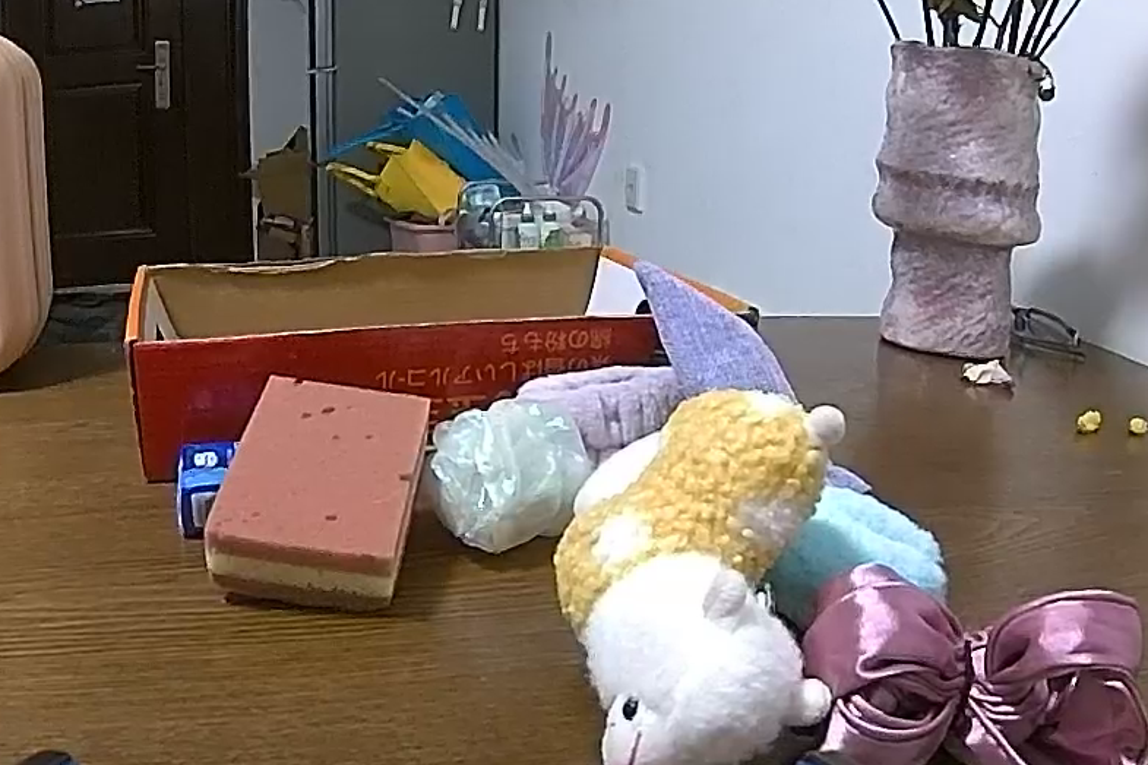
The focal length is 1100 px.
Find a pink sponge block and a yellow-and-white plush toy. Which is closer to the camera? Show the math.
Pink sponge block: at (312, 515), depth ≈ 39.7 cm
Yellow-and-white plush toy: at (685, 522), depth ≈ 32.8 cm
Comparison: 32.8 < 39.7
Answer: yellow-and-white plush toy
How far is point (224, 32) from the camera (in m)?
4.54
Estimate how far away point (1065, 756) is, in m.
0.28
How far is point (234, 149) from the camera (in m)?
4.75
